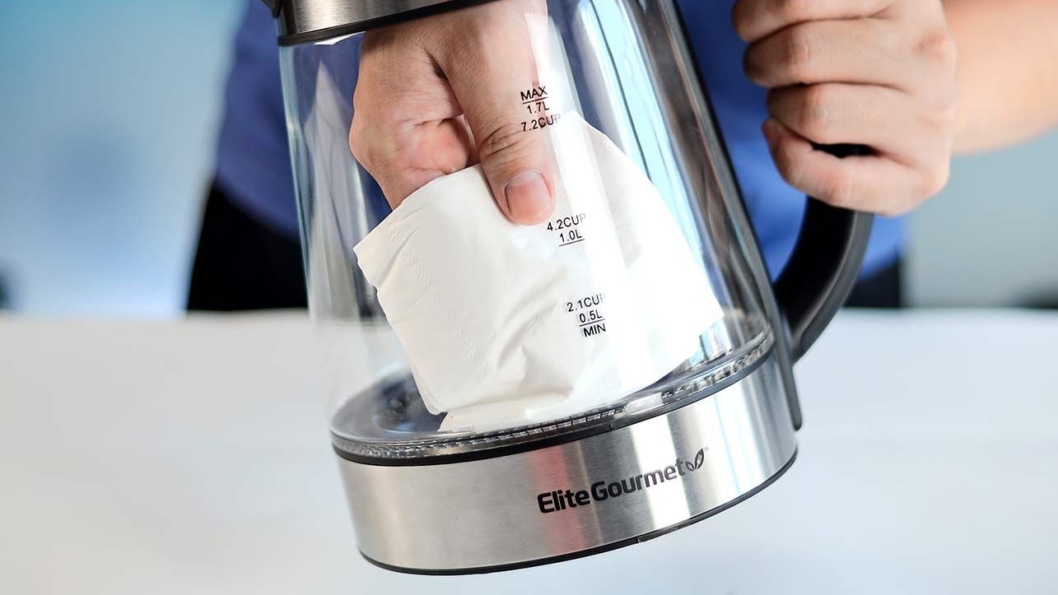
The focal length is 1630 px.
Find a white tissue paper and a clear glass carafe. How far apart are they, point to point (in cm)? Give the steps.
White tissue paper: pixel (540, 290), depth ≈ 48.9 cm
Clear glass carafe: pixel (567, 105), depth ≈ 51.0 cm
Gap across the image ≈ 5.7 cm
Depth gap = 51.0 - 48.9 = 2.1 cm
Distance = sqrt(gap across the image^2 + depth gap^2) = sqrt(5.7^2 + 2.1^2) = 6.1 cm
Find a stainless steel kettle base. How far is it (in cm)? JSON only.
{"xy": [575, 483], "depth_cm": 50.6}
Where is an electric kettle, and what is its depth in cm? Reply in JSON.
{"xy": [619, 147], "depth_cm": 52.2}
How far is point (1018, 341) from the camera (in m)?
0.747
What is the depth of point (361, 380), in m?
0.591
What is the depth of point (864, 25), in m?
0.570
